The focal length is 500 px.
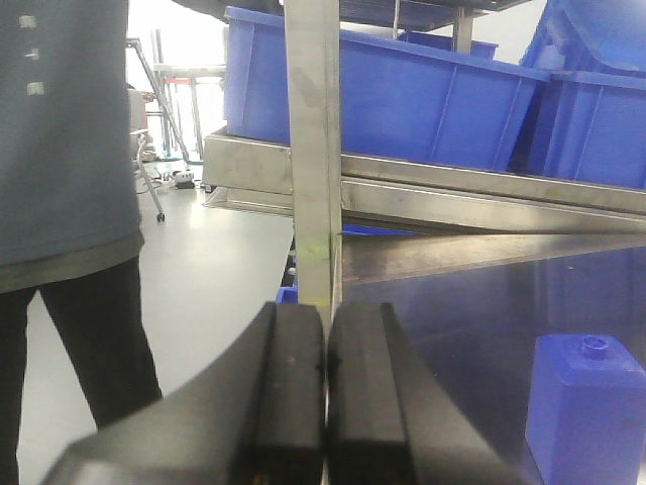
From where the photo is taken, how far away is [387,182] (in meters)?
0.657

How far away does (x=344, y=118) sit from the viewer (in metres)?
0.716

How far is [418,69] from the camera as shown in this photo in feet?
2.290

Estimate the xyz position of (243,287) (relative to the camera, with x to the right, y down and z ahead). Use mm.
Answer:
(-295, 299, 2169)

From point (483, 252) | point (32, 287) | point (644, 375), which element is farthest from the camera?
point (32, 287)

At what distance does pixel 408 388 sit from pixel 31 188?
0.779 m

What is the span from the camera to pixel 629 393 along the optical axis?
0.793 feet

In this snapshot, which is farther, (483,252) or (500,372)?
(483,252)

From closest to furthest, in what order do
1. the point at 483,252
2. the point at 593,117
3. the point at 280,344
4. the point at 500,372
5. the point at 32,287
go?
the point at 280,344, the point at 500,372, the point at 483,252, the point at 593,117, the point at 32,287

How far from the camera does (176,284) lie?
221.7 centimetres

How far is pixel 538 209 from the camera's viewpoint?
0.650 meters

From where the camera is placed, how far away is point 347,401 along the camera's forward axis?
8.0cm

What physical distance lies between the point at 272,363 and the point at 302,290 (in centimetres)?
57.4

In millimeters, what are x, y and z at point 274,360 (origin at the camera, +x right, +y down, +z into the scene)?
(-7, 26, 92)

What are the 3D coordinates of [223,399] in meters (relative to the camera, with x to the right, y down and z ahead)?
(-0.013, 0.027, 0.076)

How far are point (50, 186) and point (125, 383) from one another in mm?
507

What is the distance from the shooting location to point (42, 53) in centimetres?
70.3

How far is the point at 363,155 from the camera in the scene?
684mm

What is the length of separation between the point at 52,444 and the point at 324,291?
1083 millimetres

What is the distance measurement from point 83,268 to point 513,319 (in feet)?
2.296

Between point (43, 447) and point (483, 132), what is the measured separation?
1.324 m

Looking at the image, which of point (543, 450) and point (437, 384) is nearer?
point (437, 384)

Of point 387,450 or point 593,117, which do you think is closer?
point 387,450
